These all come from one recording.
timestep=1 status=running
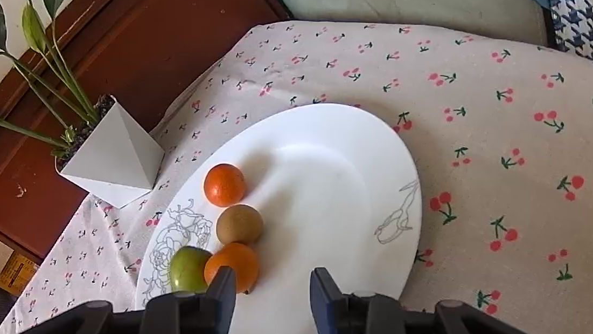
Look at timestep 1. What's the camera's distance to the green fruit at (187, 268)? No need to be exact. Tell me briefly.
The depth of the green fruit at (187, 268) is 22 cm.

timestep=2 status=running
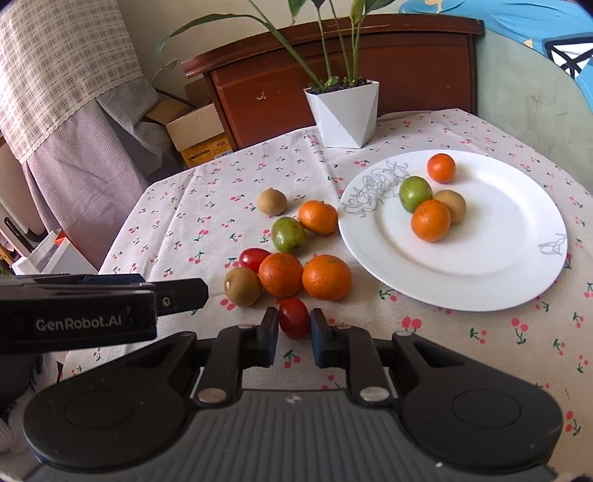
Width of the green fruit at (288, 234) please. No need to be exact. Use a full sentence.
From the image, the width of the green fruit at (288, 234) is estimated at 3 cm.

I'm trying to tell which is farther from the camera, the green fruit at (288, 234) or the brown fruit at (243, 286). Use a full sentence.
Of the pair the green fruit at (288, 234) and the brown fruit at (243, 286), the one farther out is the green fruit.

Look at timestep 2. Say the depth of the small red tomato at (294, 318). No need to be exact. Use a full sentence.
The distance between the lens and the small red tomato at (294, 318) is 14 cm.

